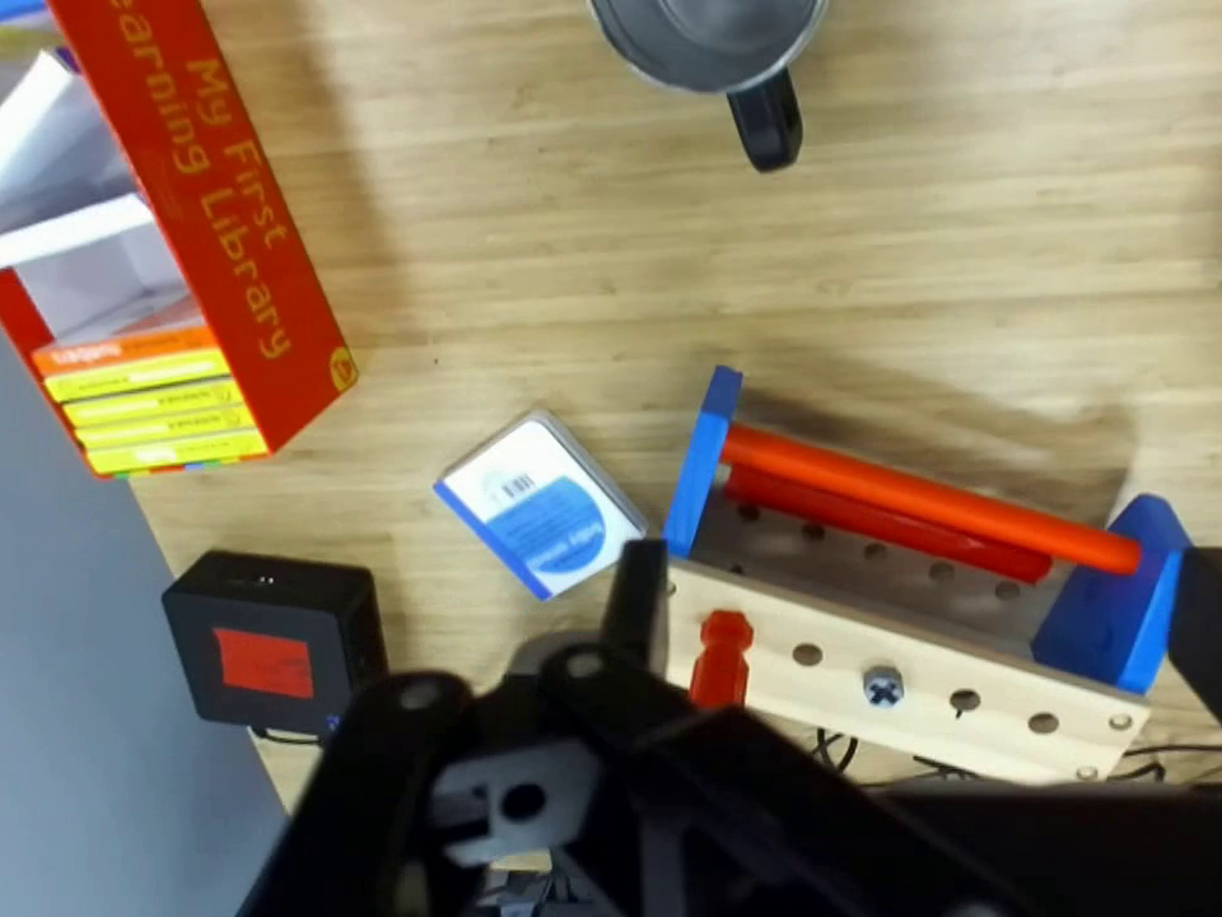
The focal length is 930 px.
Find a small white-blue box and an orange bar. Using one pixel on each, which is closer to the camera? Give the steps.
Small white-blue box: pixel (532, 494), depth ~ 53.9 cm
Orange bar: pixel (906, 494), depth ~ 46.0 cm
Compare the depths: 46.0 < 53.9
Closer: orange bar
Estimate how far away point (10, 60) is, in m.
0.452
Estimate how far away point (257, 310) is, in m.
0.456
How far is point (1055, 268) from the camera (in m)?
0.464
